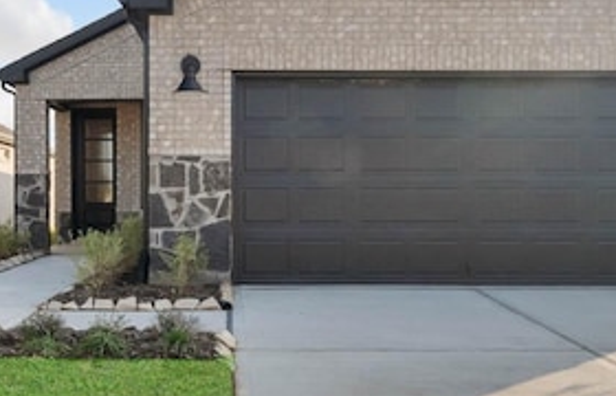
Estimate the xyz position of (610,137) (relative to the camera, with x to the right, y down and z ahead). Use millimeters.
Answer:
(3924, -795, 9666)

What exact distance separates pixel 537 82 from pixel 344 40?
8.49 feet

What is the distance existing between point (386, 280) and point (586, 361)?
3987mm

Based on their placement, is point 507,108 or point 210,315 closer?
point 210,315

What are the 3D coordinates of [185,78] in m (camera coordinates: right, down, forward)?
(-1.54, -1.52, 9.29)

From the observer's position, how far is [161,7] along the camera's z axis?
9.18 m

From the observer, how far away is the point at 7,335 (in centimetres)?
626

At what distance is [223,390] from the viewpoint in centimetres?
492

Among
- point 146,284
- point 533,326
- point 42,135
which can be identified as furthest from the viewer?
point 42,135

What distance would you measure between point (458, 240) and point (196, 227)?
3.37 m

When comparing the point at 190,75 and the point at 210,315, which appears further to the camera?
the point at 190,75

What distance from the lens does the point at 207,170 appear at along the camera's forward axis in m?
9.32

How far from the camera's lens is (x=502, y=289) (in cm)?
953

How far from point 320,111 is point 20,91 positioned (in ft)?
25.1

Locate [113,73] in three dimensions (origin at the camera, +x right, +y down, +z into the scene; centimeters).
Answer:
(-380, -244, 1436)

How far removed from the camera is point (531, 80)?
962cm

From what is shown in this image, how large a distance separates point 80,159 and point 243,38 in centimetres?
721

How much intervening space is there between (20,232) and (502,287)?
9.23 metres

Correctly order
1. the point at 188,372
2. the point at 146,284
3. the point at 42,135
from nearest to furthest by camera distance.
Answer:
the point at 188,372
the point at 146,284
the point at 42,135

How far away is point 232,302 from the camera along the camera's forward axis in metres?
8.35

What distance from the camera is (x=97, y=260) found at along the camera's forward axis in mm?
9239

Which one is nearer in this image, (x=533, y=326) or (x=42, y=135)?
(x=533, y=326)

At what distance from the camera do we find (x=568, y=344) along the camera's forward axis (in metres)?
6.47
